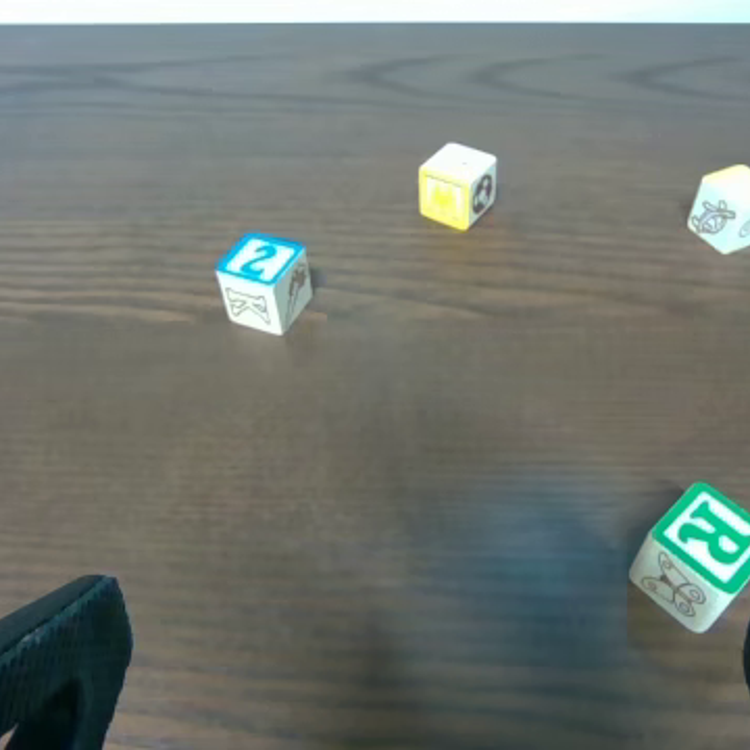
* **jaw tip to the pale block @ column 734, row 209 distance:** 11.9 inches
